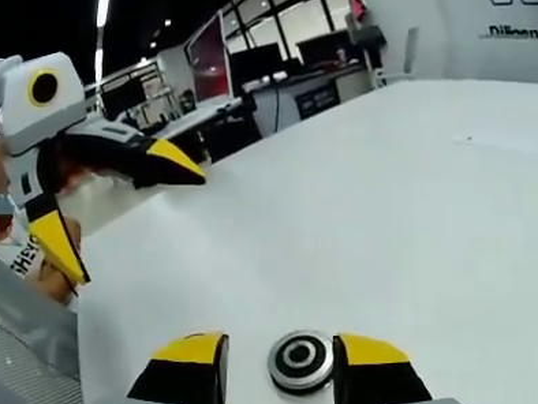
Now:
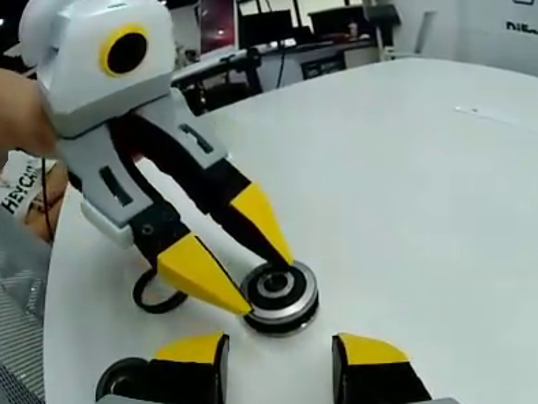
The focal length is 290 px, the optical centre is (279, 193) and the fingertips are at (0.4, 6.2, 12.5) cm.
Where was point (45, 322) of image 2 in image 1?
[81, 377]
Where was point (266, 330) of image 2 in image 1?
[292, 392]
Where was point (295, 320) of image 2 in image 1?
[317, 384]
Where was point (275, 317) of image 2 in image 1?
[299, 383]
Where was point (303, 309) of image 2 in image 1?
[324, 375]
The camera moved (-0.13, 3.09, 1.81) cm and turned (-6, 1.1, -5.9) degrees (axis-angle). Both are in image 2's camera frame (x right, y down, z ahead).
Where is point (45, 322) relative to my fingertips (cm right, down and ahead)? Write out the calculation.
In image 1: (81, 377)
Lens distortion: too large to triangulate
Estimated depth ≈ 16.1 cm
Right of the camera ≈ -19.2 cm
Down from the camera ≈ 10.6 cm
From the fingertips = (right, down, depth) - fingertips = (-19.2, 10.6, 16.1) - (0.4, 6.2, 12.5) = (-19.6, 4.4, 3.6) cm
Between the fingers? no
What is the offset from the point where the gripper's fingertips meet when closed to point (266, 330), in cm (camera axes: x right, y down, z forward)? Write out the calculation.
In image 1: (292, 392)
Lens distortion: too large to triangulate
Estimated depth ≈ 13.8 cm
Right of the camera ≈ -0.7 cm
Down from the camera ≈ 7.1 cm
From the fingertips = (right, down, depth) - fingertips = (-0.7, 7.1, 13.8) - (0.4, 6.2, 12.5) = (-1.1, 0.9, 1.3) cm
Between the fingers? maybe
